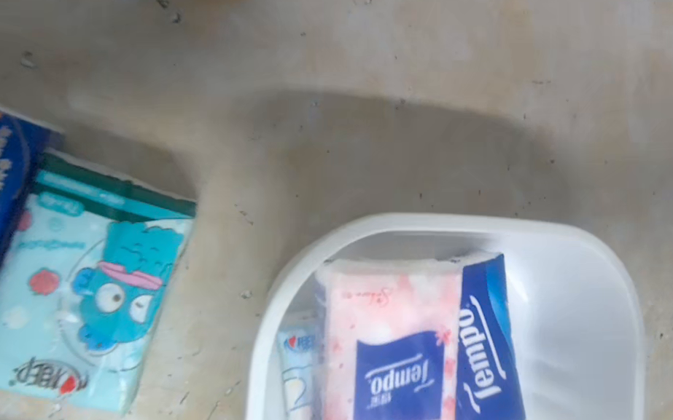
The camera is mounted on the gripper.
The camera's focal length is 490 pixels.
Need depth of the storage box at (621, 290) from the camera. 7.6 inches
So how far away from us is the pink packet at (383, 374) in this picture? 6.5 inches
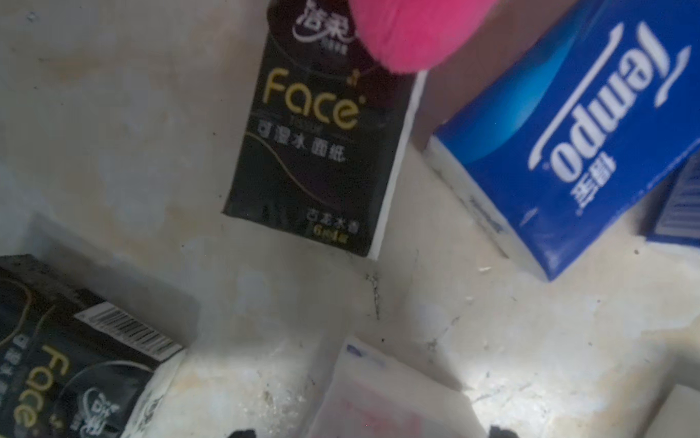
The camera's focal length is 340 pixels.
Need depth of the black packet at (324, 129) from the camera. 3.9 inches
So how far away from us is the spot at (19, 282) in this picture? 4.5 inches
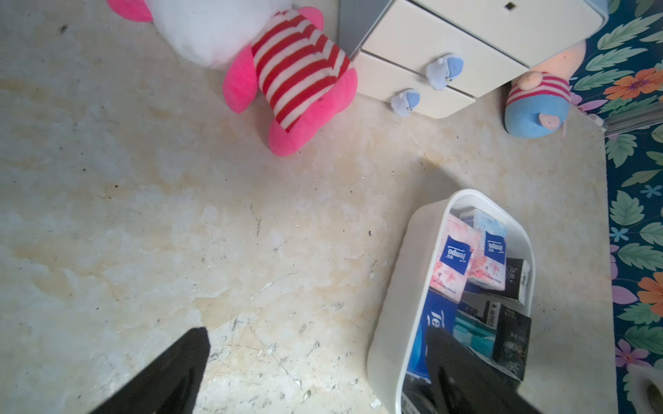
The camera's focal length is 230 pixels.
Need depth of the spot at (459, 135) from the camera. 13.9 inches
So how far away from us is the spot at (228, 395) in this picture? 8.0 inches
